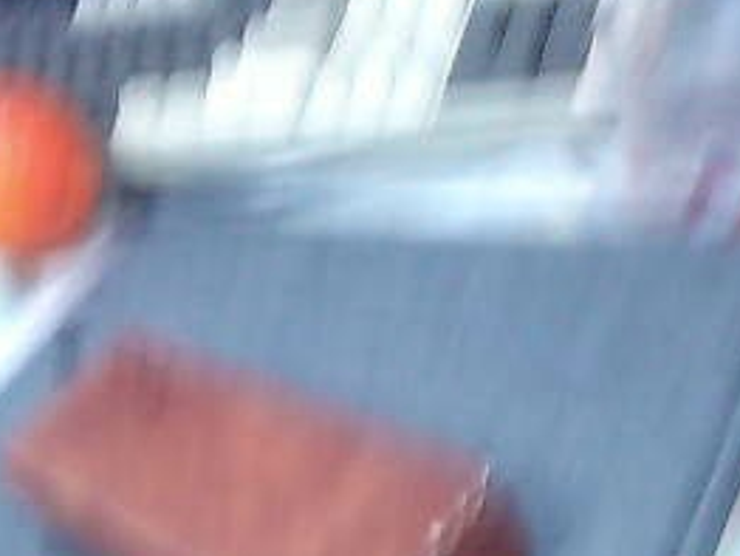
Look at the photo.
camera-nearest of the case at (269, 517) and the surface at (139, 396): case at (269, 517)
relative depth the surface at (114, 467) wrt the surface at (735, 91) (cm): -13.5
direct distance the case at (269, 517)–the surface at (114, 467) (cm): 6.1
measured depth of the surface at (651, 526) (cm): 32.8
